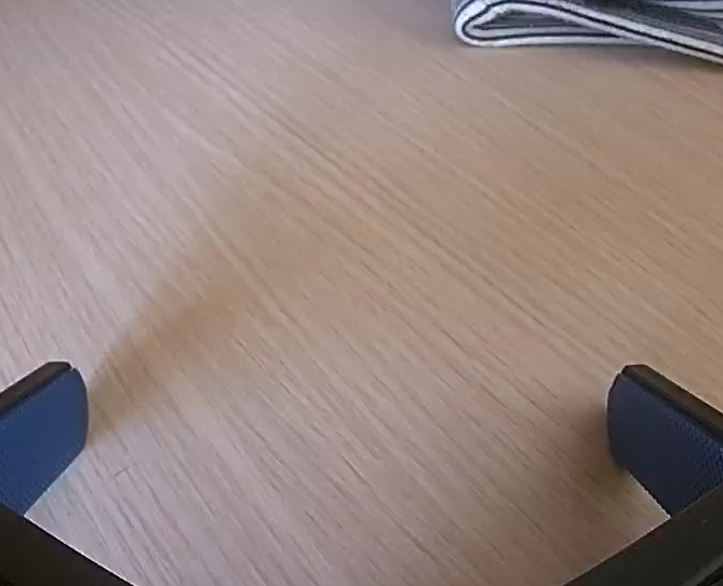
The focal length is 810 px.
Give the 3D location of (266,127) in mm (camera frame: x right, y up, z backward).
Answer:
(-25, 43, -207)

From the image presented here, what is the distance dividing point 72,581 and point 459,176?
0.477ft

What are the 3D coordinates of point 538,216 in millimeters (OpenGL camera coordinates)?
(41, 17, -185)

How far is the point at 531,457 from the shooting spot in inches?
5.66

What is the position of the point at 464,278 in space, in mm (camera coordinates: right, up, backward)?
(22, 3, -173)

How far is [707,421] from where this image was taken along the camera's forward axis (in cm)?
10.7

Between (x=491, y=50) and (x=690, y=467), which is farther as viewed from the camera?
(x=491, y=50)

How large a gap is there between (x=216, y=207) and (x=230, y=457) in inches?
2.63

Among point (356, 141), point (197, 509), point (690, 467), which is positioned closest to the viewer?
point (690, 467)

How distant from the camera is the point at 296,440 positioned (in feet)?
0.481

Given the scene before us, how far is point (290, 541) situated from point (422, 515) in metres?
0.023

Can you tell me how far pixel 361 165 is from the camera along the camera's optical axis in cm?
19.7

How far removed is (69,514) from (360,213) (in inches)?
3.66

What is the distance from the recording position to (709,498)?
0.266 feet

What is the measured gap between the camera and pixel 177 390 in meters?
0.154

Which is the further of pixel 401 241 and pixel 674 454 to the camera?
pixel 401 241

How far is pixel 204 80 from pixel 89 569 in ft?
0.580

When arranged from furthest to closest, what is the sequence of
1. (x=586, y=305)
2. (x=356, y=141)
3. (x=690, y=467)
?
(x=356, y=141), (x=586, y=305), (x=690, y=467)

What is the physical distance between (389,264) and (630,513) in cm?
7.4

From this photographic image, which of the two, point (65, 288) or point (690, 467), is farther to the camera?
point (65, 288)

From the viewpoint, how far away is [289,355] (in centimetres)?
15.9

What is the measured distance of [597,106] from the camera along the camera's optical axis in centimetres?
21.3

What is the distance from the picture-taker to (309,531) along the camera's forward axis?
0.441 ft
